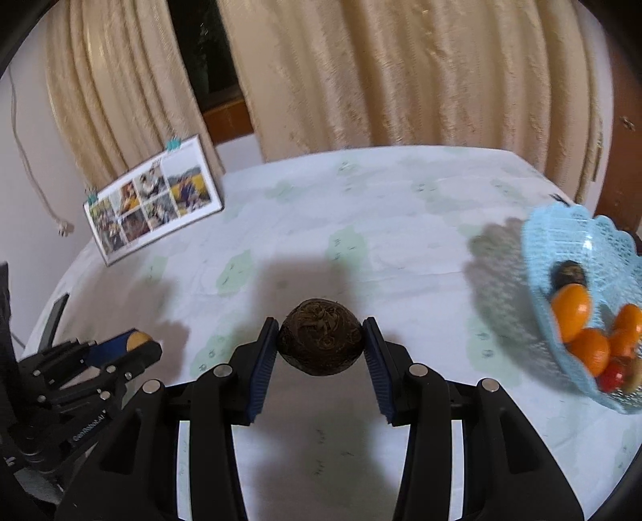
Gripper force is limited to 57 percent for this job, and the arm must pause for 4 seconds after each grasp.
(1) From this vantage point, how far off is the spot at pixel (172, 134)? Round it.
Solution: 54 centimetres.
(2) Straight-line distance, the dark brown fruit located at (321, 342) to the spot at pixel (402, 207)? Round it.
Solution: 24 centimetres.
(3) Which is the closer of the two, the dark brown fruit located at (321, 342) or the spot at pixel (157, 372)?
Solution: The dark brown fruit located at (321, 342).
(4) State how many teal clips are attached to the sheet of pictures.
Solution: Two clips
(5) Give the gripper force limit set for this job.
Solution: 57 percent
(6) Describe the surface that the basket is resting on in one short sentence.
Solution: It is a table covered with a white cloth that has a faint green pattern.
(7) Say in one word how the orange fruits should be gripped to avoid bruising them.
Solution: Gently
